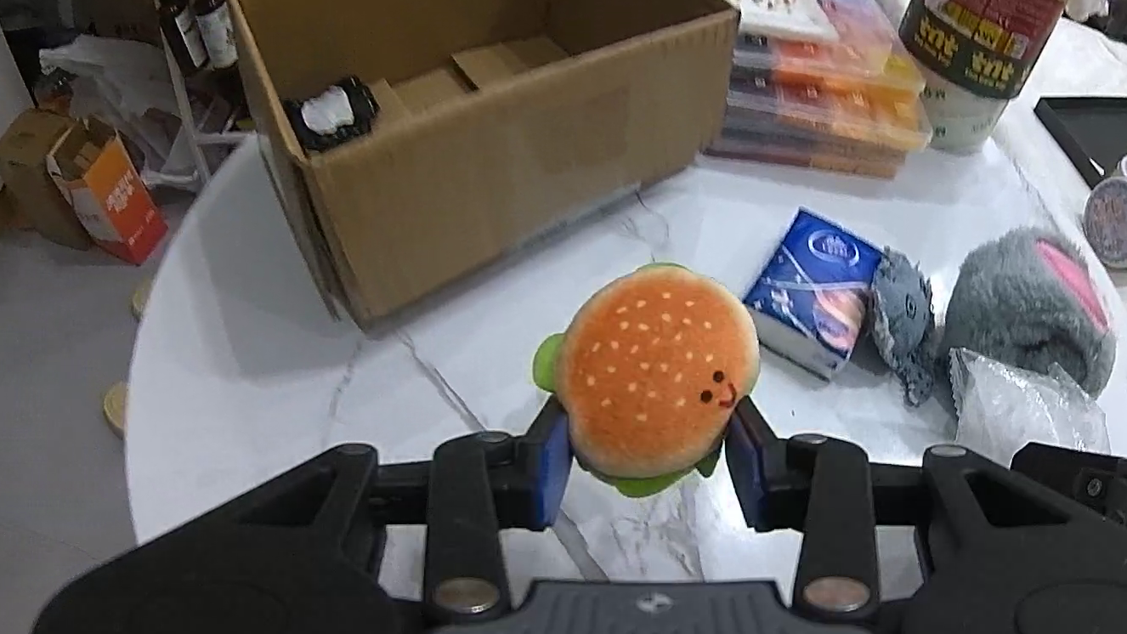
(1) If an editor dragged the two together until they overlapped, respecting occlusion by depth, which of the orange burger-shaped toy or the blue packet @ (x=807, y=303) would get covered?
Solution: the blue packet
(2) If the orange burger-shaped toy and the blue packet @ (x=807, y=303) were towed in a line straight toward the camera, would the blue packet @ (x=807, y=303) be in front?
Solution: no
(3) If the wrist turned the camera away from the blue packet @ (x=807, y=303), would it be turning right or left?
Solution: left
